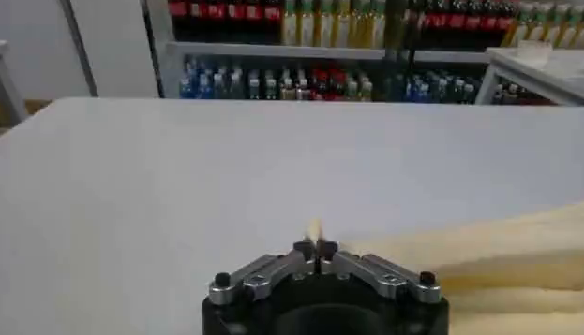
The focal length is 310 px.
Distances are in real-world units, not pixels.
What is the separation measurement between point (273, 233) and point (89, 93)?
2.095m

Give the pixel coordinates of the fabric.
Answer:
(314, 228)

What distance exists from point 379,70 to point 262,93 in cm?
53.2

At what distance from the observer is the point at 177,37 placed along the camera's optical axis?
123.7 cm

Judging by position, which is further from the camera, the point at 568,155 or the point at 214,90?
the point at 214,90

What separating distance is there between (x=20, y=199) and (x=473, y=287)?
1.480 feet

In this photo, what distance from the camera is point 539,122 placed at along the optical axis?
1.870ft

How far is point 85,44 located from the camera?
1772 millimetres

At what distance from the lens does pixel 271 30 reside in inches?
49.38

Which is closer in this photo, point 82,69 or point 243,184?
point 243,184

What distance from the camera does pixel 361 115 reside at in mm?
560

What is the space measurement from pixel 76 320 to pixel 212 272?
0.099 metres

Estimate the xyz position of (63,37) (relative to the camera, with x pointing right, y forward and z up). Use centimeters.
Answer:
(-128.4, 174.9, 72.9)

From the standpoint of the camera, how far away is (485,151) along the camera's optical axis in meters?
0.472

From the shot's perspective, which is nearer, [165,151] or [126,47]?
[165,151]

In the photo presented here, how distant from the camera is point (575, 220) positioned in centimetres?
33.0

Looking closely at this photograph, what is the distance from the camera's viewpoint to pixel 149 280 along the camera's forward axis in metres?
0.254

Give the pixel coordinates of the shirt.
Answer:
[501, 252]

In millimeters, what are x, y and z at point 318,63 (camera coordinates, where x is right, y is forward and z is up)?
(124, 1459, 492)
